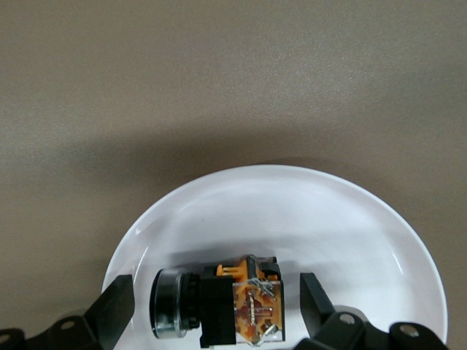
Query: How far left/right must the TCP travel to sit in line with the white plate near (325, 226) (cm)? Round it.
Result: Just about 6 cm right.
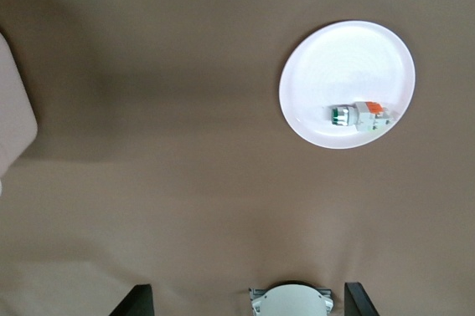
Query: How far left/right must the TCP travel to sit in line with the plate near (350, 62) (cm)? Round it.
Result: Just about 12 cm right.
